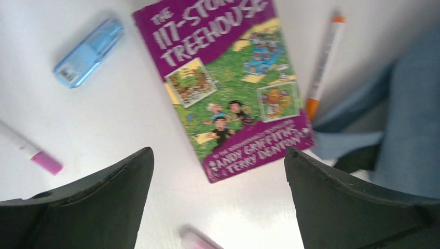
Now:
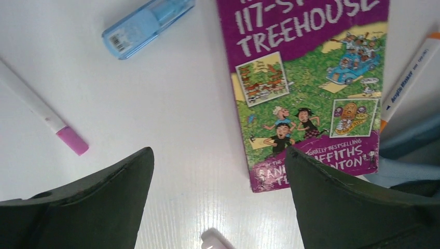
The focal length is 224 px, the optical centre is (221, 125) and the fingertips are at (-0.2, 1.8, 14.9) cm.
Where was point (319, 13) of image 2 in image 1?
[222, 20]
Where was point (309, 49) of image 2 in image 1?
[223, 50]
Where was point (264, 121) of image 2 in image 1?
[202, 118]
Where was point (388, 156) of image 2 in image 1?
[326, 130]
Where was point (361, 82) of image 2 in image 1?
[276, 69]
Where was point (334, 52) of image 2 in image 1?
[245, 48]
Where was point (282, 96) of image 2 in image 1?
[211, 94]
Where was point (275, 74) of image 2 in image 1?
[201, 76]
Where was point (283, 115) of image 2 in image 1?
[217, 110]
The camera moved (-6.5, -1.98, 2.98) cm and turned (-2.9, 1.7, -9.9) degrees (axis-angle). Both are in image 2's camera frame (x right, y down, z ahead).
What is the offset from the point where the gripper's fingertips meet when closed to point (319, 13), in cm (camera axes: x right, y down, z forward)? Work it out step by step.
Same point in image 1: (222, 20)
Lens distortion: small
With the camera's turn undone = (222, 20) rotated by (2.9, -1.7, 9.9) degrees = (235, 7)
Shift in x = 235 - 319 = -84 px
Pixels from centre = 235 - 221 = 14 px
Depth = (focal length × move right - pixels from centre × move ahead) / shift = (224 × (-6.5) - 14 × 2.98) / (-84) = (-1456 - 41.72) / (-84) = -1497.72 / (-84) = 17.8 cm
Right of the camera ≈ 8.0 cm
Down from the camera ≈ -9.0 cm
Offset = (right, down, depth) - fingertips = (8.0, -9.0, 17.8) - (-0.2, 1.8, 14.9) = (8.2, -10.8, 2.9) cm
Between the fingers? no
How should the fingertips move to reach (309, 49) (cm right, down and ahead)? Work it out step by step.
Same point in image 1: (223, 50)
Lens distortion: small
With the camera's turn undone = (223, 50) rotated by (2.9, -1.7, 9.9) degrees = (230, 38)
Shift in x = 230 - 309 = -79 px
Pixels from centre = 230 - 221 = 9 px
Depth = (focal length × move right - pixels from centre × move ahead) / shift = (224 × (-6.5) - 9 × 2.98) / (-79) = (-1456 - 26.82) / (-79) = -1482.82 / (-79) = 18.8 cm
Right of the camera = (x - centre x) × depth / focal length = (309 - 221) × 18.8 / 224 = 7.4 cm
Down from the camera = (y - centre y) × depth / focal length = (49 - 125) × 18.8 / 224 = -6.4 cm
Offset = (right, down, depth) - fingertips = (7.4, -6.4, 18.8) - (-0.2, 1.8, 14.9) = (7.6, -8.2, 3.9) cm
Between the fingers? no
